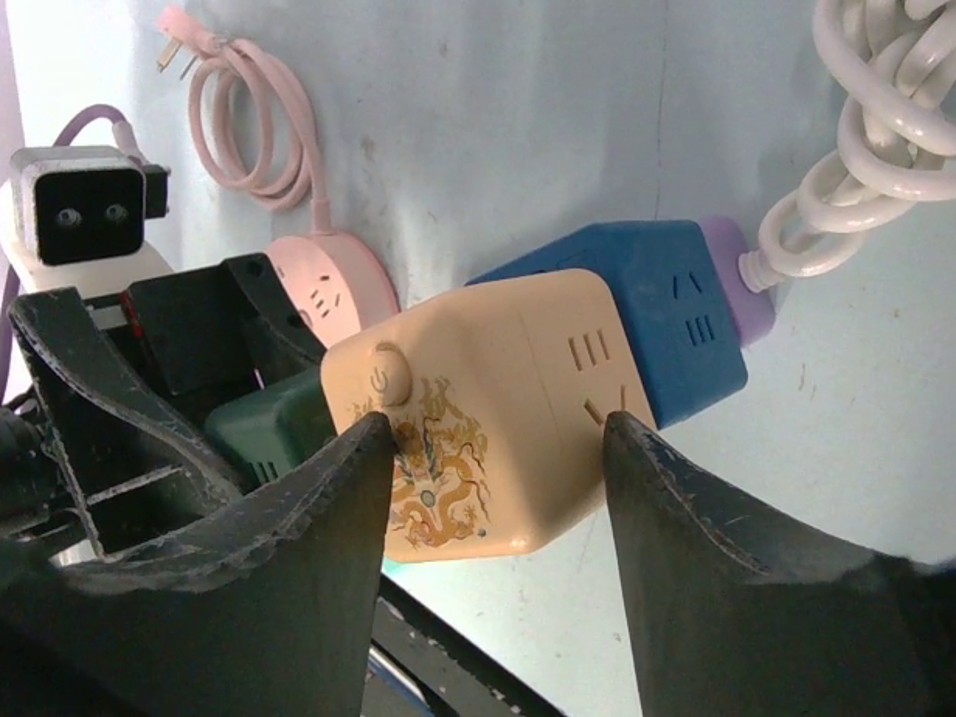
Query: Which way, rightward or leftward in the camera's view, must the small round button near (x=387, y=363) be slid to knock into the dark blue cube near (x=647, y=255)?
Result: rightward
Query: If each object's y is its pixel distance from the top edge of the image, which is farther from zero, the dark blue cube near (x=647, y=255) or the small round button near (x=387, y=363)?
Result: the small round button
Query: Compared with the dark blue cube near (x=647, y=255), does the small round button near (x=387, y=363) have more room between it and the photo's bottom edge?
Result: no
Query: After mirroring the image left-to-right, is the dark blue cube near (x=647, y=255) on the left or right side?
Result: left
